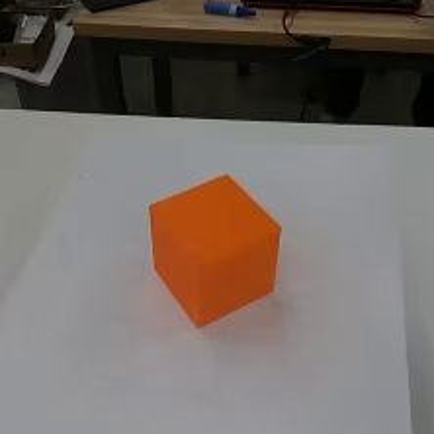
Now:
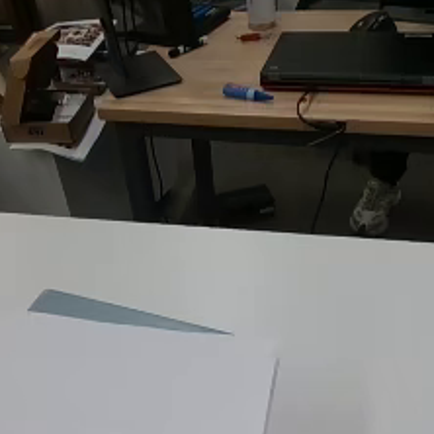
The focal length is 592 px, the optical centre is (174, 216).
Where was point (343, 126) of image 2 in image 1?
[327, 41]
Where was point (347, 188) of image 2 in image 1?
hidden
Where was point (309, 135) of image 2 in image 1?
[294, 51]
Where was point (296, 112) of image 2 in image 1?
[282, 27]
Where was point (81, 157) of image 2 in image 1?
[46, 81]
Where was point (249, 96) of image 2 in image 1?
[231, 12]
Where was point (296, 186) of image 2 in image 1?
hidden
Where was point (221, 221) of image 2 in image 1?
hidden
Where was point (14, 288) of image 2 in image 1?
[41, 176]
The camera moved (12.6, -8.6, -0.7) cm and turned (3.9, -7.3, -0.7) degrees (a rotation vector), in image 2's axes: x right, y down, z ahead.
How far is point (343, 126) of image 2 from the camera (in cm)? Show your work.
Same point in image 1: (327, 41)
Lens distortion: small
With the camera's turn undone = (327, 41) rotated by (-3.9, 7.3, 0.7) degrees = (409, 80)
Disparity in x = 409 - 343 = 66 px
Pixels from centre = 409 - 174 = 235 px
Depth = (focal length * move right - pixels from centre * move ahead) / disparity = (592 * 12.6 - 235 * (-0.7)) / 66 = (7459.2 - (-164.5)) / 66 = 7623.7 / 66 = 115.5 cm
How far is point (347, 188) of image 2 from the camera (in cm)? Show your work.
Same point in image 1: hidden, so can't triangulate
Depth ≈ 230.9 cm
